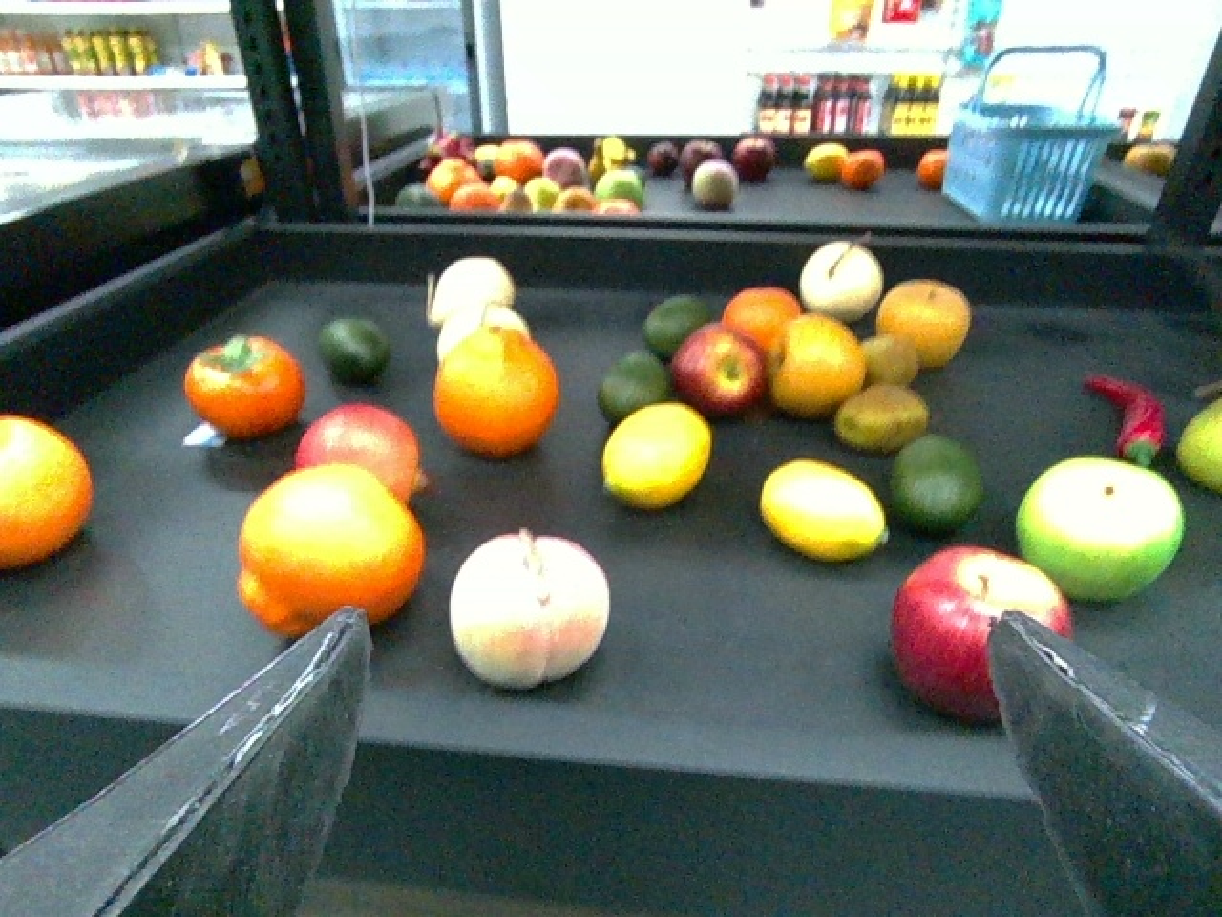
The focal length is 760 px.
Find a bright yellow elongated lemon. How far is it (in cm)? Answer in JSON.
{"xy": [823, 511], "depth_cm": 48.0}
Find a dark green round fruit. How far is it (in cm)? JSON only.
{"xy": [936, 482], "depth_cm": 50.4}
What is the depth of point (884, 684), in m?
0.392
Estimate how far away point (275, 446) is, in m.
0.623
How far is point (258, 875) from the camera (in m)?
0.075
